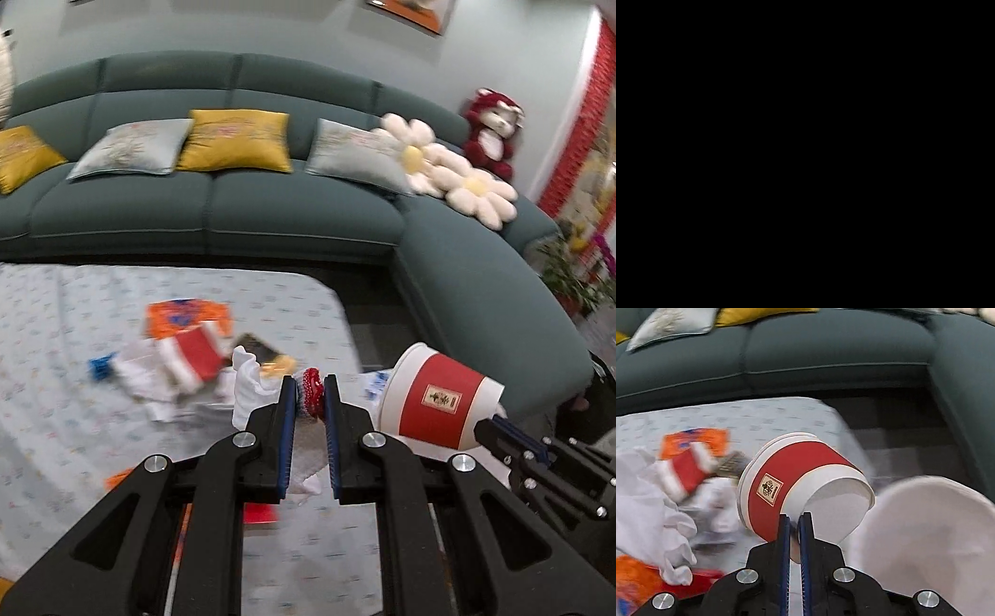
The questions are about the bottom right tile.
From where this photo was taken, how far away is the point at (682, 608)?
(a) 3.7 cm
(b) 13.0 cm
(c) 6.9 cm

(c) 6.9 cm

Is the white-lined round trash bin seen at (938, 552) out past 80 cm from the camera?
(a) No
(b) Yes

(a) No

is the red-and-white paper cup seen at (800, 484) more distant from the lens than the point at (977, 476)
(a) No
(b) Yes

(a) No

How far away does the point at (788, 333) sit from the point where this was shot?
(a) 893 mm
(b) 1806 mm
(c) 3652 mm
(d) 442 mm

(a) 893 mm

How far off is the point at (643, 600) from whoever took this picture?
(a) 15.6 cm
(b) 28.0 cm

(b) 28.0 cm

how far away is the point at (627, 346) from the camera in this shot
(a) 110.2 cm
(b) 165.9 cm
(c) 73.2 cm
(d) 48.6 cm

(a) 110.2 cm

